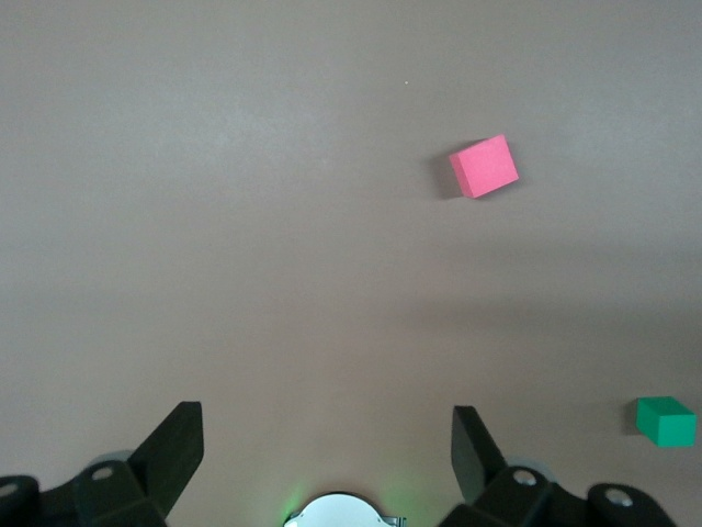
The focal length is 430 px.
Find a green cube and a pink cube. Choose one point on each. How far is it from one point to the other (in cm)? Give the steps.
Green cube: pixel (664, 419), depth ≈ 58.6 cm
Pink cube: pixel (484, 167), depth ≈ 52.1 cm
Difference in the image plane ≈ 43.1 cm
Depth difference = 58.6 - 52.1 = 6.5 cm
Total distance = √(difference in the image plane² + depth difference²) = √(43.1² + 6.5²) = 43.6 cm
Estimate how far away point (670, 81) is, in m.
0.55
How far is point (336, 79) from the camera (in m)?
0.56
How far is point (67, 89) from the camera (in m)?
0.58
